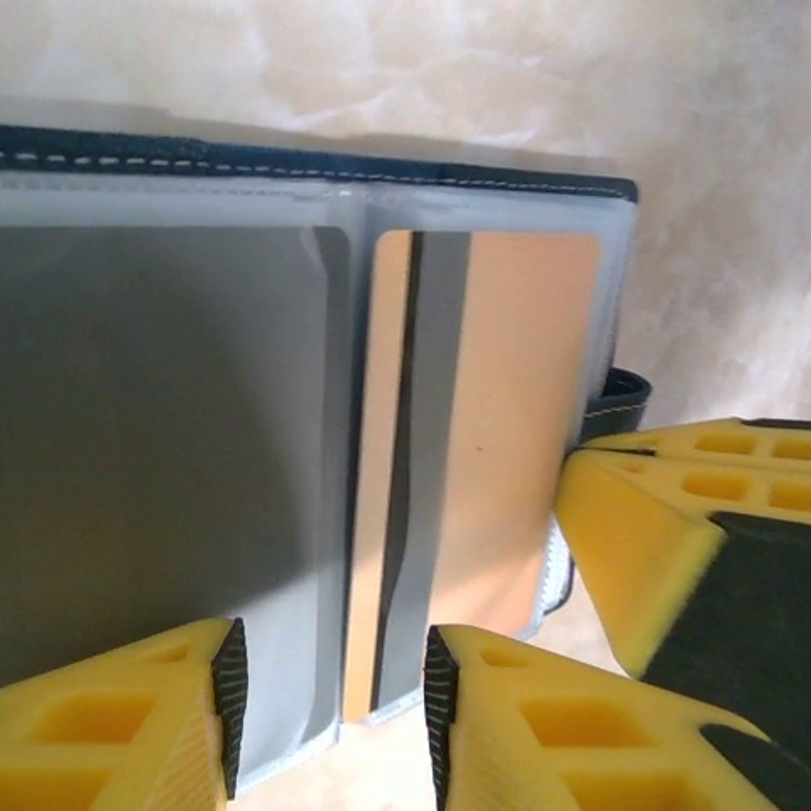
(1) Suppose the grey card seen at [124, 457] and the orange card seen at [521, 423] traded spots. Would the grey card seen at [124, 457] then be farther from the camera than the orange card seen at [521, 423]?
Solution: yes
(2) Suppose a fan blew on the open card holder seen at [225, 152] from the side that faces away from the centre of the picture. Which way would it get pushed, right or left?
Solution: right
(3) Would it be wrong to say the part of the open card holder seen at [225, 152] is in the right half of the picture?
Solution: yes
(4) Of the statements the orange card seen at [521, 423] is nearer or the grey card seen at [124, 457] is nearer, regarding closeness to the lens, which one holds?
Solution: the grey card is nearer
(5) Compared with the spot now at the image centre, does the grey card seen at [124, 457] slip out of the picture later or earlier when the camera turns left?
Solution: later
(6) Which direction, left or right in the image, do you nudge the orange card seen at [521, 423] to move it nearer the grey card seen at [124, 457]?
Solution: left
